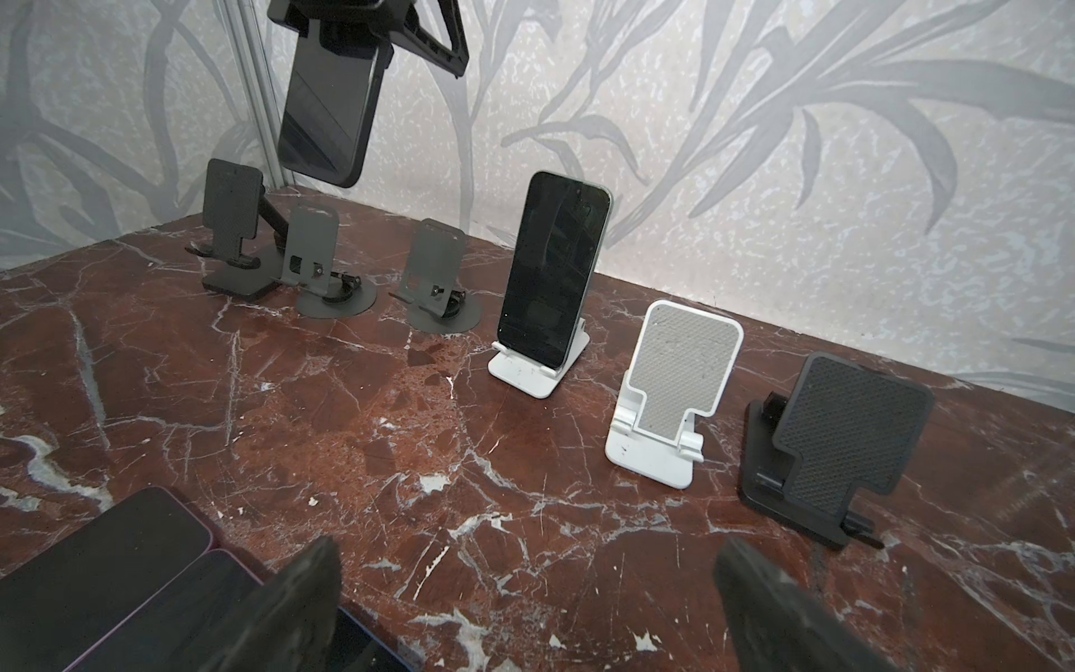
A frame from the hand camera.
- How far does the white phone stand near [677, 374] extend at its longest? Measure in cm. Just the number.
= 12.2
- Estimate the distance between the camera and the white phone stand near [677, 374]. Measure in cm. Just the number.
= 27.9
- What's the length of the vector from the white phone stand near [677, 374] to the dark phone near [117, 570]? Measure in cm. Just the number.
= 35.7
